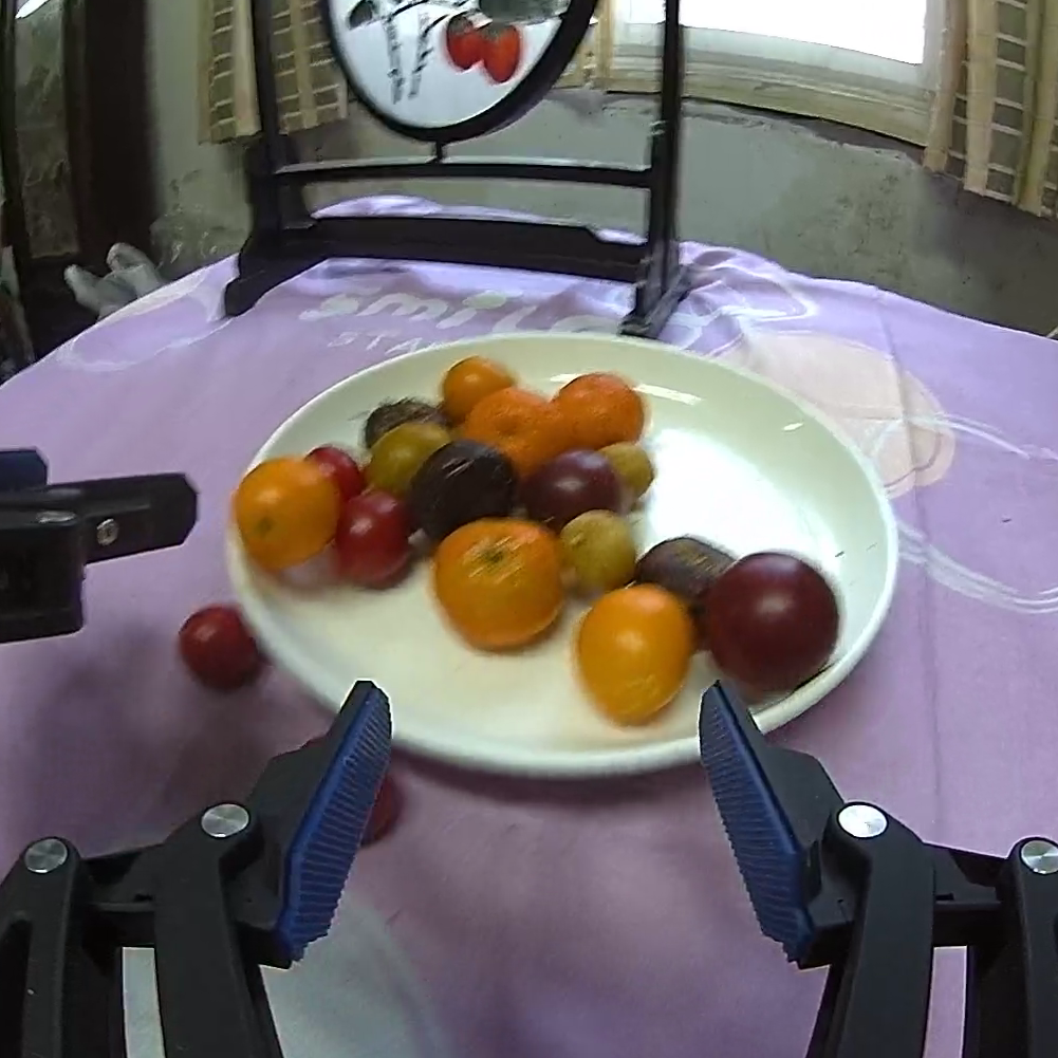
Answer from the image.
Does a 0.02 m opening suffice to grasp the small orange across its width? (yes/no) -> no
How far off is the white plate from whoever took this picture? A rough figure will do. Tell me briefly. -> 0.29 m.
At what distance from the camera does the small orange appear? A rough figure will do. Tell me briefly. -> Close to 0.18 m.
